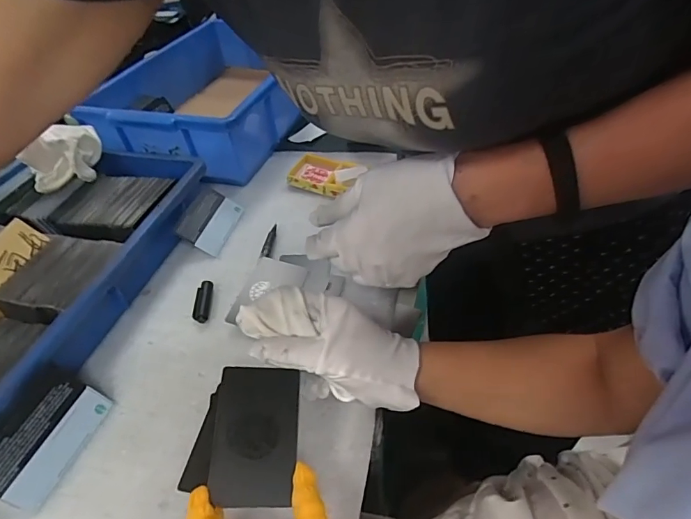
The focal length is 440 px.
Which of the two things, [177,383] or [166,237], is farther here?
[166,237]

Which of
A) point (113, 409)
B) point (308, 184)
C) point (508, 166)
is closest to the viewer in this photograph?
point (508, 166)

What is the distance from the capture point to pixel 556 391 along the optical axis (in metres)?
0.350

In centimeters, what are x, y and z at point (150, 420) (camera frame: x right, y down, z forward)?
(-15.9, 13.1, 36.2)

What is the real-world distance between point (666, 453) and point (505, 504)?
15.2 cm

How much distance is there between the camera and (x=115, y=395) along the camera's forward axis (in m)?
0.375

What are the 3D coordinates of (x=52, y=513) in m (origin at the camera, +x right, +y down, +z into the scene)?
(-0.208, 0.180, 0.315)

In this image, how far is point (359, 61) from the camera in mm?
246

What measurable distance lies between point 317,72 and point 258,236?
0.266 meters

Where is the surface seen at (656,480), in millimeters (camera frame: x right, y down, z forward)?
(167, 119, 239)

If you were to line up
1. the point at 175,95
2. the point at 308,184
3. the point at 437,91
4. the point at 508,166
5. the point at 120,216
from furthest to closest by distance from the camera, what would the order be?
the point at 175,95
the point at 308,184
the point at 120,216
the point at 508,166
the point at 437,91

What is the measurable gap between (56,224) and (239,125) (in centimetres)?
22.3

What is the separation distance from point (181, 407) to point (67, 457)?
0.087 m

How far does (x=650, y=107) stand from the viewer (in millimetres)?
243

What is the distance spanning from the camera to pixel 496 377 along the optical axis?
34.8 cm

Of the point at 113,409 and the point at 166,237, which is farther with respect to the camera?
the point at 166,237

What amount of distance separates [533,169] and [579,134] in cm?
3.1

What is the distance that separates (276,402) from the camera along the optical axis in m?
0.307

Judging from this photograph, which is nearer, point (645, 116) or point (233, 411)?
point (645, 116)

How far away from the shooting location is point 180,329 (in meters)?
0.419

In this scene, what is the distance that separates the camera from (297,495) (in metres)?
0.270

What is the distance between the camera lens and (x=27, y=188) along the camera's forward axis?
19.64 inches

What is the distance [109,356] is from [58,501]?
0.118 meters
